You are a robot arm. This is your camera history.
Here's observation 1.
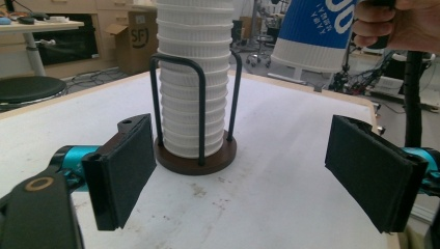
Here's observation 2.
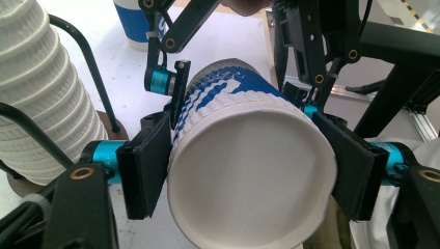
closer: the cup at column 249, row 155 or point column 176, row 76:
The cup at column 249, row 155
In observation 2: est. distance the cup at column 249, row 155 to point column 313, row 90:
8.7 cm
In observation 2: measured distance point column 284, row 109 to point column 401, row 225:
4.8 cm
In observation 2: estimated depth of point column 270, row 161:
7.5 cm
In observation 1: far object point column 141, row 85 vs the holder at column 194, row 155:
Point column 141, row 85
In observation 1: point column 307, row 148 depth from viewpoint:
32.6 cm
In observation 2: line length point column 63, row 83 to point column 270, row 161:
15.0 cm
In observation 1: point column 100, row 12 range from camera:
247.8 cm
